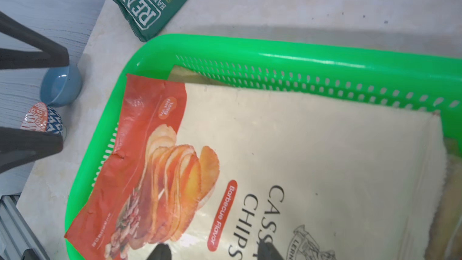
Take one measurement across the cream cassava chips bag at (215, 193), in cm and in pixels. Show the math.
Real span: about 29.4 cm
Edge pixels: (96, 181), (432, 217)
Span in the image = sqrt((432 - 96)^2 + (217 - 181)^2) = 338 px
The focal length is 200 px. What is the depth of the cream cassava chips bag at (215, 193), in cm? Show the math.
Depth = focal length * real span / span in the image = 200 * 29.4 / 338 = 17.4 cm
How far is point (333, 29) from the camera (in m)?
0.244
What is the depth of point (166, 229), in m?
0.170
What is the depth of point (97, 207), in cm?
22.8
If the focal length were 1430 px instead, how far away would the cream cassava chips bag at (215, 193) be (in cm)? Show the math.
Depth = focal length * real span / span in the image = 1430 * 29.4 / 338 = 124.4 cm
